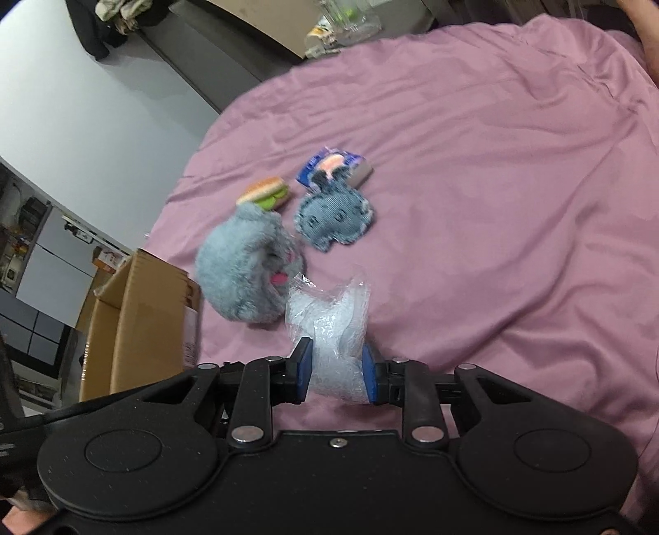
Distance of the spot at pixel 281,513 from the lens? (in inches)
Depth: 1.4 inches.
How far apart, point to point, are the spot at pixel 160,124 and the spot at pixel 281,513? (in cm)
About 171.5 centimeters apart.
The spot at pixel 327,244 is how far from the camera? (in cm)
The spot at pixel 327,244 sits about 25.5 centimeters away.
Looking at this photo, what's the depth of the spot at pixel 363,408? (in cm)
17.7 centimeters from the camera.
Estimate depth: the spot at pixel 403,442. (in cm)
Roughly 5.6 centimeters from the viewpoint.
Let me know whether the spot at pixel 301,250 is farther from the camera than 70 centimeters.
Nope
